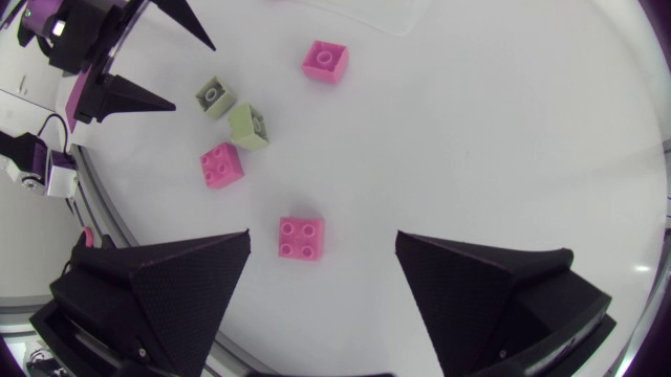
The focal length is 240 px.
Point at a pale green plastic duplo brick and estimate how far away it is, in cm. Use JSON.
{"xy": [215, 95], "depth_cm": 20.6}
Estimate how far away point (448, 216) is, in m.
0.171
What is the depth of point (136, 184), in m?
0.239
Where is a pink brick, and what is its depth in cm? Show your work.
Position in the image: (301, 230)
Edges: (280, 237), (322, 240)
Size in the image = √((322 - 280)² + (240 - 237)²) = 42 px
True size ≈ 3.2 cm
Depth = focal length × true size / size in the image = 240 × 3.2 / 42 = 18.3 cm
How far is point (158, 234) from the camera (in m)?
0.221
